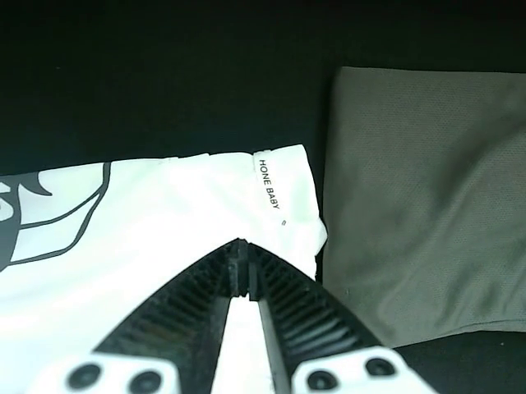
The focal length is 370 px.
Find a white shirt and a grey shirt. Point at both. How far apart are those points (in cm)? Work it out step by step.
White shirt: pixel (164, 214), depth ≈ 21.0 cm
Grey shirt: pixel (418, 206), depth ≈ 19.2 cm
Gap across the image ≈ 13.7 cm
Depth gap = 21.0 - 19.2 = 1.8 cm
Straight-line distance = sqrt(gap across the image^2 + depth gap^2) = sqrt(13.7^2 + 1.8^2) = 13.8 cm
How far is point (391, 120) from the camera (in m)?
0.198
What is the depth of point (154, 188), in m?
0.209
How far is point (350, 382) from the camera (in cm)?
7.4
